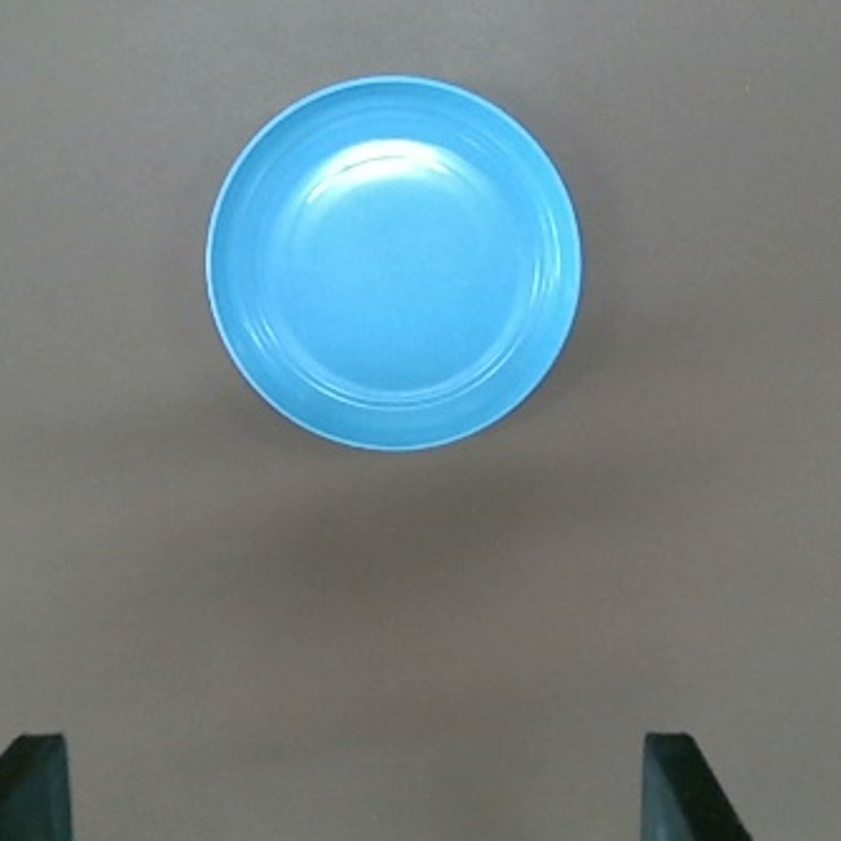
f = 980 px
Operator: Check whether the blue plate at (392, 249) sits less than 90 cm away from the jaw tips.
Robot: Yes
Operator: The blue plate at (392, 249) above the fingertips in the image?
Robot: Yes
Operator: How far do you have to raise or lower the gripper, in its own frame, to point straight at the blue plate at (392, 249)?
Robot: Up 10.5 cm
